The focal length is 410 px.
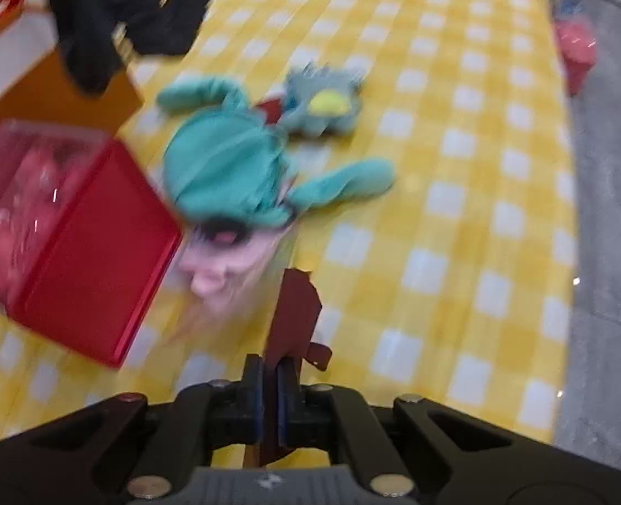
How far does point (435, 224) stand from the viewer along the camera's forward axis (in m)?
0.295

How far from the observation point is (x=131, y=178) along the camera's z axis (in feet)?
0.745

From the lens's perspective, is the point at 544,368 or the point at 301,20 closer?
the point at 544,368

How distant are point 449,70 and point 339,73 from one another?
12.2cm

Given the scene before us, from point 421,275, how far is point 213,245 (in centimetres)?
14.6

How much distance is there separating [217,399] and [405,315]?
0.189 meters

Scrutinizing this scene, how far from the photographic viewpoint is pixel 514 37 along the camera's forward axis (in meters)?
0.399

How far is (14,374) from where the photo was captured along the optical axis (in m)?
0.258

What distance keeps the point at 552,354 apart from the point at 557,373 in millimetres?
14

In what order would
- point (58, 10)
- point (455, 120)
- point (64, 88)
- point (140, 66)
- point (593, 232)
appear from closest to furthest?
point (58, 10) < point (64, 88) < point (455, 120) < point (140, 66) < point (593, 232)

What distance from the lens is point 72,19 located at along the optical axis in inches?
5.70

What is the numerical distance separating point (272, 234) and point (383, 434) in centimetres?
22.1

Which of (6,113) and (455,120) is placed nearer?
(6,113)

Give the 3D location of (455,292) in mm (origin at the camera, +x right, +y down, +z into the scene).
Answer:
(99, 26, 271)

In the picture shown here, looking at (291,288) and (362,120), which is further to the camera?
(362,120)

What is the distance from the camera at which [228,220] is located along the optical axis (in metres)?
0.274

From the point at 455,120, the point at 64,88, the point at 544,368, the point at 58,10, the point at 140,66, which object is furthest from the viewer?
the point at 140,66

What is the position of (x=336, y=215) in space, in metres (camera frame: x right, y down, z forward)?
(0.019, -0.027, 0.303)

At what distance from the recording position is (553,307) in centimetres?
26.1

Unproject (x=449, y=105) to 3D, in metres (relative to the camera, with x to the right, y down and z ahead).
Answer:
(0.129, -0.134, 0.349)

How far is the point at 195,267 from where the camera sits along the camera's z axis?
0.282m

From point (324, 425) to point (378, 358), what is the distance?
0.549 feet

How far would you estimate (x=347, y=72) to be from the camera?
0.343m
